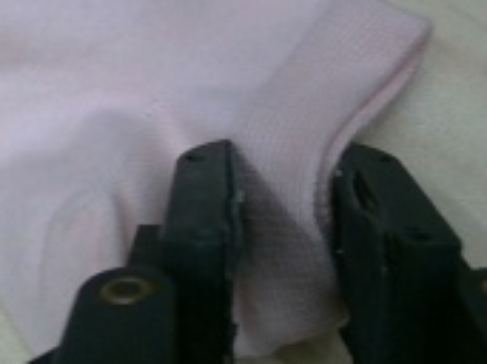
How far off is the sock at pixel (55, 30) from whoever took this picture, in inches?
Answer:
3.8 in.
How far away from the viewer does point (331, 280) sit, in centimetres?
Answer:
8.9 cm.
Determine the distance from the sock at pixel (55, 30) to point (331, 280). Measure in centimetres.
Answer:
5.7 cm.
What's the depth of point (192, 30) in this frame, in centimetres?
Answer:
10.0 cm.
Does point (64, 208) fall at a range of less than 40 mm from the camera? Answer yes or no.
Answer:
No.
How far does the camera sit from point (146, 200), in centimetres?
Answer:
9.0 cm.
